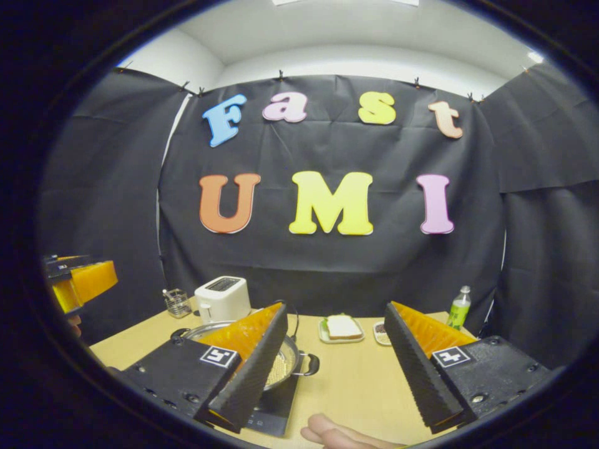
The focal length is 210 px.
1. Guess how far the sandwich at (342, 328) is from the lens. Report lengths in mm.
554 millimeters
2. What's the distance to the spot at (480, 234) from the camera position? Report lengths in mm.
662 millimeters
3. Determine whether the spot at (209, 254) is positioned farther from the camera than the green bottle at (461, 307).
yes
